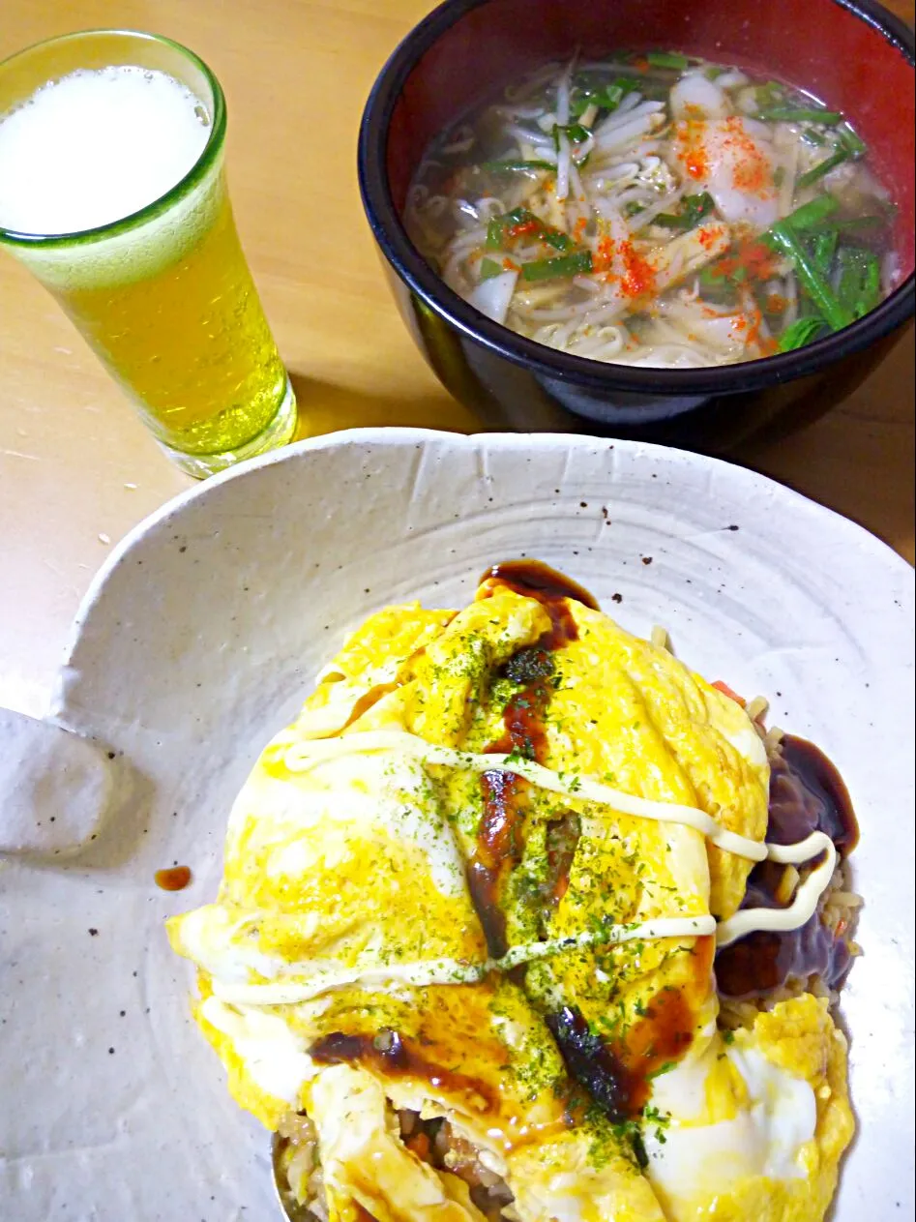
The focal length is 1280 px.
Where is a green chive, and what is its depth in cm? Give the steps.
Position in the image: (809, 275)
Edges: (773, 225), (844, 325)
Span in pixels = sqrt((844 - 773)^2 + (325 - 225)^2) = 123 px
Physical span: about 3.1 cm
Depth = focal length * physical span / span in pixels = 1280 * 3.1 / 123 = 32.3 cm
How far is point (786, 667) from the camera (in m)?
0.311
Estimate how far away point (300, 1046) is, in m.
0.269
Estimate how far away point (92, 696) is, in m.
0.296
